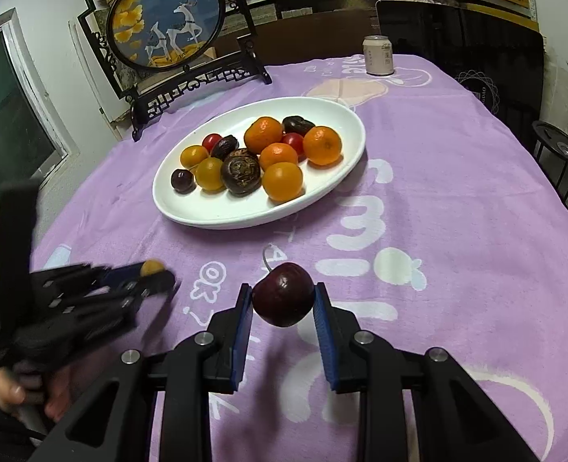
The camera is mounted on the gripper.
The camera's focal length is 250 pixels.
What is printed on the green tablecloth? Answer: The tablecloth is purple, with pale printed shapes
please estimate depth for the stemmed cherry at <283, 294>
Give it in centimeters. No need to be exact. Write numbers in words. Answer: eleven centimetres
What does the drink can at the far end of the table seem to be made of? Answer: Metal
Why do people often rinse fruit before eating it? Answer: Rinsing helps wash off dirt, germs and other residue on the skin.
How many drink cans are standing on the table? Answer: Just one
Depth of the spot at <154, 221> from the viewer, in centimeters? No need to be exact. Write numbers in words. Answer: twenty-eight centimetres
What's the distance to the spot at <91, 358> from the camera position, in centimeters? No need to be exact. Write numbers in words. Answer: seventeen centimetres
